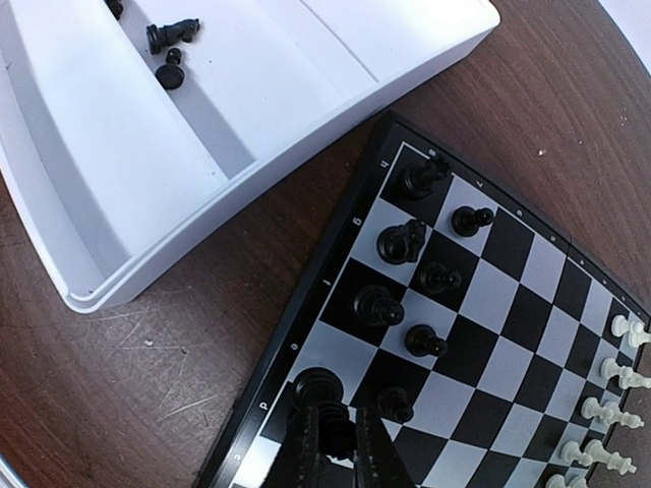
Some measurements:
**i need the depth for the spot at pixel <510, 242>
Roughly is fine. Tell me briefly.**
Relative to the camera, the spot at pixel <510, 242> sits at a depth of 17cm.

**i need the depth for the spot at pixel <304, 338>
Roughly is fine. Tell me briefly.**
Relative to the camera, the spot at pixel <304, 338> sits at a depth of 15cm.

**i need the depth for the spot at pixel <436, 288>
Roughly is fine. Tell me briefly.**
Relative to the camera, the spot at pixel <436, 288> sits at a depth of 16cm.

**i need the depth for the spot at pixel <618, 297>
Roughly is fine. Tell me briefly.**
Relative to the camera, the spot at pixel <618, 297> sits at a depth of 19cm.

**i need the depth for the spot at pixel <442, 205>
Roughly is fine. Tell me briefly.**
Relative to the camera, the spot at pixel <442, 205> sits at a depth of 17cm.

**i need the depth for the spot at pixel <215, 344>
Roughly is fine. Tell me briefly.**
Relative to the camera, the spot at pixel <215, 344> sits at a depth of 16cm.

